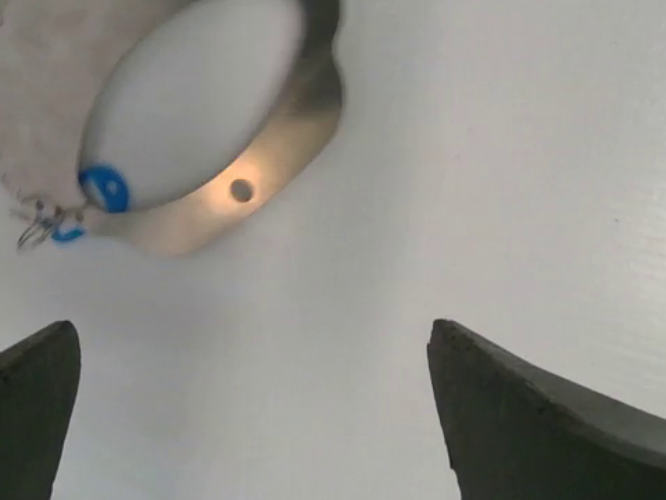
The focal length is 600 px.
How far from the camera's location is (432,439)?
245 mm

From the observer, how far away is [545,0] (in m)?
0.171

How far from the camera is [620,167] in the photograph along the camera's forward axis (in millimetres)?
185

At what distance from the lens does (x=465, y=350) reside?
0.129 metres

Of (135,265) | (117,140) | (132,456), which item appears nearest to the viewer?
(117,140)

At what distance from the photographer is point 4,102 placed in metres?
0.226

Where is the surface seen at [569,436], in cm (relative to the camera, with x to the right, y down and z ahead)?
(3.2, 2.6, 8.6)

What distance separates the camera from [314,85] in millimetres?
195

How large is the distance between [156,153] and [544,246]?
0.140m

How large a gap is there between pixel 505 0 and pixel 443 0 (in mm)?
17

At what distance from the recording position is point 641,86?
175 mm

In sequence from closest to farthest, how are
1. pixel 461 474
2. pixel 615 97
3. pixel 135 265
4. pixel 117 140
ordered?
pixel 461 474 < pixel 615 97 < pixel 117 140 < pixel 135 265

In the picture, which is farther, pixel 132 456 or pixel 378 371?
pixel 132 456

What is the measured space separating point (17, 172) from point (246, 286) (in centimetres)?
11.0

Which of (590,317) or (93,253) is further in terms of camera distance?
(93,253)

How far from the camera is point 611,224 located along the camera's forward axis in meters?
0.193

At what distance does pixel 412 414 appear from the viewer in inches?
9.54

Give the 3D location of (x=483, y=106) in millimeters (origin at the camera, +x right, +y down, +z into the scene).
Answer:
(44, -43, 187)

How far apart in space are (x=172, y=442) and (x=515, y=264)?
18.5 cm

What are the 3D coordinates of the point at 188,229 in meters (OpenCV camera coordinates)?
(-0.057, -0.008, 0.231)

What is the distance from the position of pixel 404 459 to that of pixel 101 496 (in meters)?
0.182

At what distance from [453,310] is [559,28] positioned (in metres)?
0.096

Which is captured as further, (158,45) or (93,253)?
(93,253)
